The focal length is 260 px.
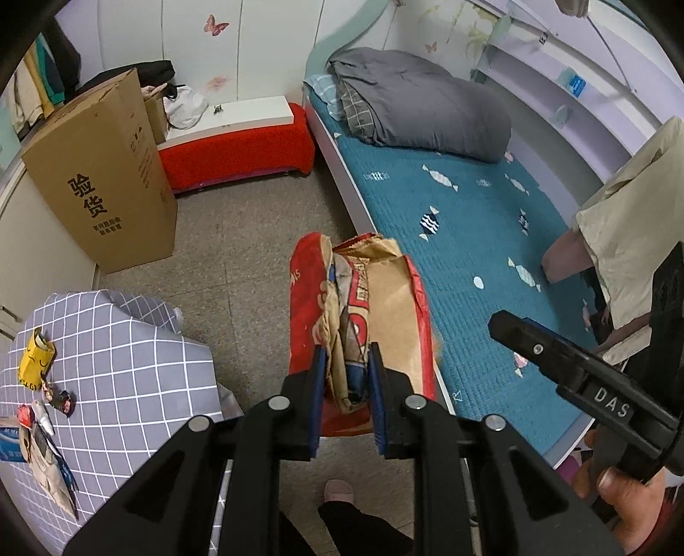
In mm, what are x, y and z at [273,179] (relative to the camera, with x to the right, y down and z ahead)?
(-397, -597, 1360)

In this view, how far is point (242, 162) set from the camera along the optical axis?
1146 millimetres

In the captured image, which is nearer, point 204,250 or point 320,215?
point 204,250

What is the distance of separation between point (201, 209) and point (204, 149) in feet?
1.087

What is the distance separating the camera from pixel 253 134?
3.368 feet

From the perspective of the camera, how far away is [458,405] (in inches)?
21.77

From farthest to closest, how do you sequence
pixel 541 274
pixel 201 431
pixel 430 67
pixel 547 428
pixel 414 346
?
pixel 430 67
pixel 541 274
pixel 547 428
pixel 414 346
pixel 201 431

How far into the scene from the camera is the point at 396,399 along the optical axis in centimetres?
8.2

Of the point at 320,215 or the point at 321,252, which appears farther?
the point at 320,215

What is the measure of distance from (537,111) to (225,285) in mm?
1856

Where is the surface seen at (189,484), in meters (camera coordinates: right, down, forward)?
(-0.037, 0.048, 0.041)

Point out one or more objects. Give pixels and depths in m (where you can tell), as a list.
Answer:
- tall cardboard box [98, 170]
- teal bed [470, 239]: 0.811 m
- red bench [231, 154]: 1.077 m
- yellow wrapper [36, 357]
- grey checked cloth [128, 367]: 0.230 m

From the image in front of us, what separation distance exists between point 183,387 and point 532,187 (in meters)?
1.665

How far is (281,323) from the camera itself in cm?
101.0

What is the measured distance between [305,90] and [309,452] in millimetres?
1602

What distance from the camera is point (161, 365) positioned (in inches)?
9.57

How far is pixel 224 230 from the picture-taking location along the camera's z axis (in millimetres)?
1159

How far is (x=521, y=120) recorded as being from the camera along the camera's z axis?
3.648 feet
